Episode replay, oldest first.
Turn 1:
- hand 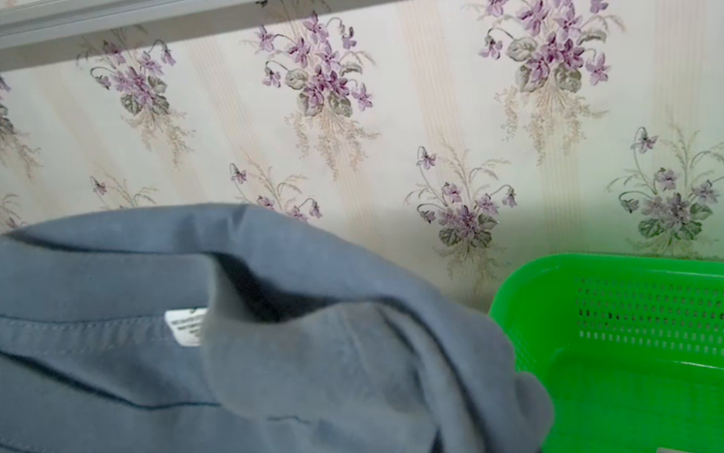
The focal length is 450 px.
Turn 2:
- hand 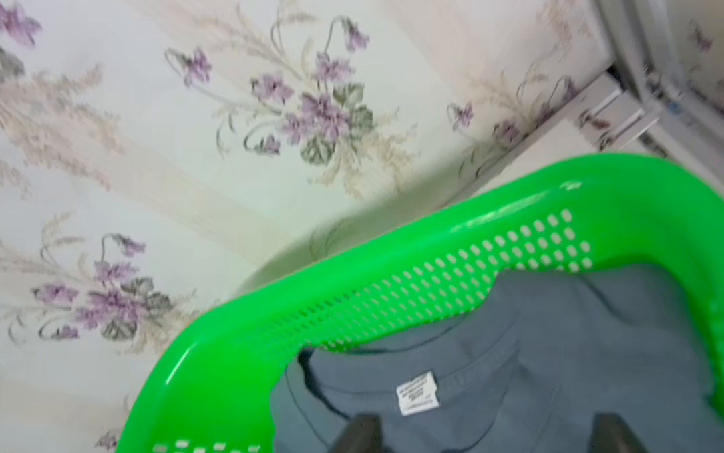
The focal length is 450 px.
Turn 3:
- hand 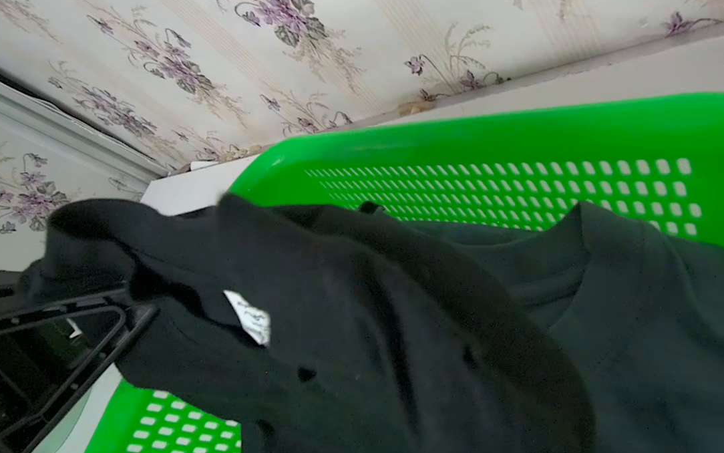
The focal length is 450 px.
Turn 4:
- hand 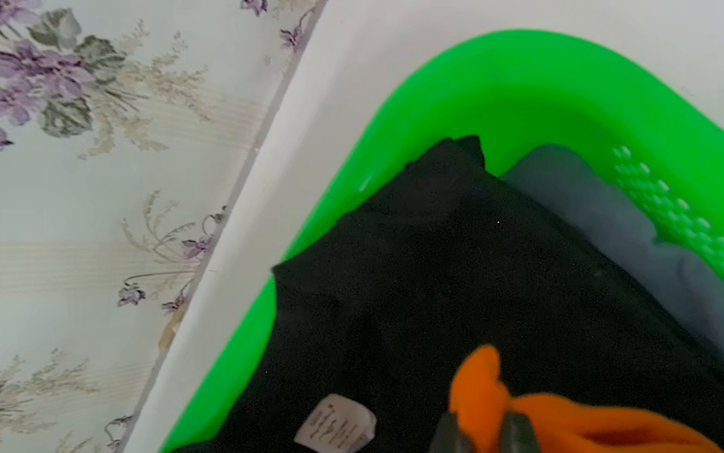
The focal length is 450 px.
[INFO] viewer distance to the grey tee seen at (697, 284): 14cm
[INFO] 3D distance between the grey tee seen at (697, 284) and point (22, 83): 34cm
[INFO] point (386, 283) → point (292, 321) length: 4cm
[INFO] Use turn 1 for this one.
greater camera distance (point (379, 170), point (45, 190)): point (45, 190)
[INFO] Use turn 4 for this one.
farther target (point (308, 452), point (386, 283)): point (308, 452)
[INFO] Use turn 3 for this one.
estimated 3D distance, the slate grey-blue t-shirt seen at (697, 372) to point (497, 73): 29cm
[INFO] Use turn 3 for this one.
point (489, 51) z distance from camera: 35cm
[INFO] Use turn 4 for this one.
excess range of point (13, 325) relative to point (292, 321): 18cm
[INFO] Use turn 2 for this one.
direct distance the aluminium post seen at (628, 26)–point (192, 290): 40cm
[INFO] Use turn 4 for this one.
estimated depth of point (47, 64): 29cm
